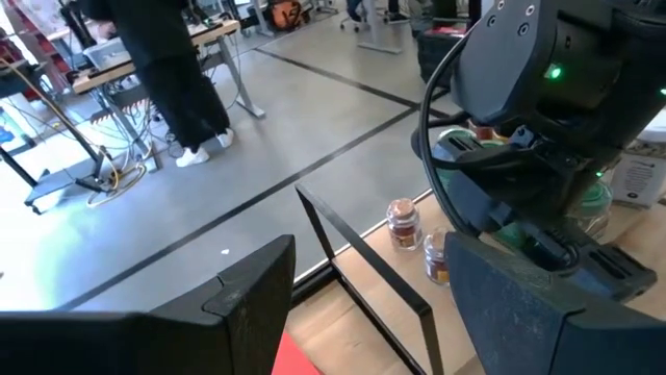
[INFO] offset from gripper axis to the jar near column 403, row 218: Right by 2.7 inches; down by 4.4 inches.
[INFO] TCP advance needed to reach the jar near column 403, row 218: 10.5 inches.
